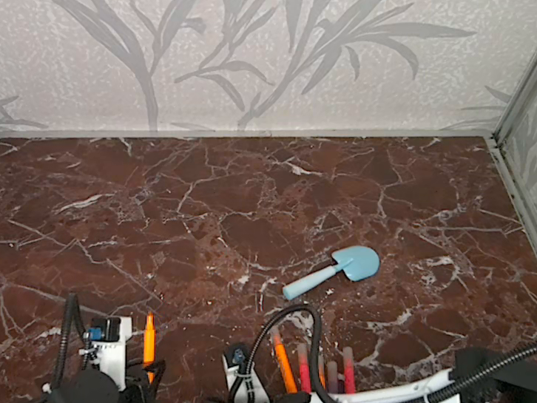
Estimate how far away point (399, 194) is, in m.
1.141
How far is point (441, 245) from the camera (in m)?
1.061
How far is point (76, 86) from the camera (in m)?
1.183
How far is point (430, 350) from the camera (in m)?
0.921
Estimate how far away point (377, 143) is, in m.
1.232
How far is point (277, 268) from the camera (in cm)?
101.7
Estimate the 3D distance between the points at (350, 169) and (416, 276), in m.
0.275
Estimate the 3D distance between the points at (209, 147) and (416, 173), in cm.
45.1
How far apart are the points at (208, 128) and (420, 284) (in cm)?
57.3
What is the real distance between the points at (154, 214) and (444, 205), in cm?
59.1
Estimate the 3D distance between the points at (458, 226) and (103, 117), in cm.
79.8
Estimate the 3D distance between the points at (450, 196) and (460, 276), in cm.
19.5
